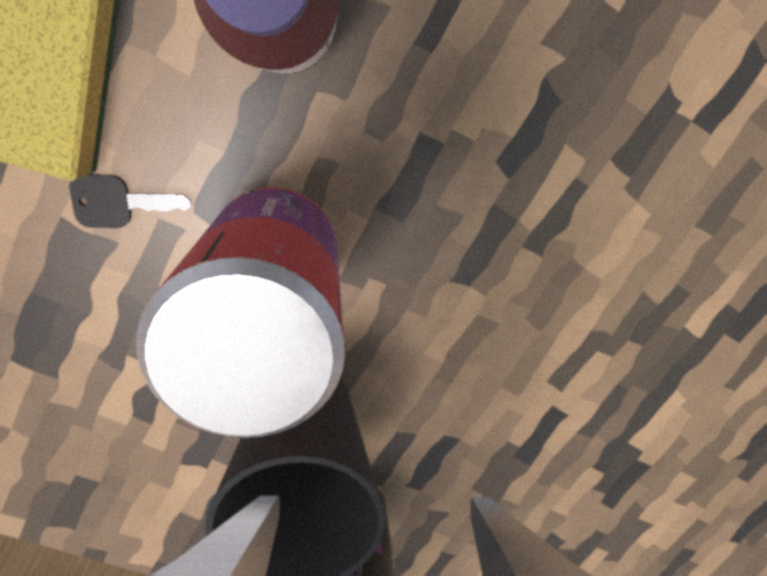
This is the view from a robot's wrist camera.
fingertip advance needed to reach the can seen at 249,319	5.0 cm
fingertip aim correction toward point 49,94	13.7 cm left, 11.3 cm up
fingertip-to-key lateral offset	13.1 cm left
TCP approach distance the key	15.4 cm
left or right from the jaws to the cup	left
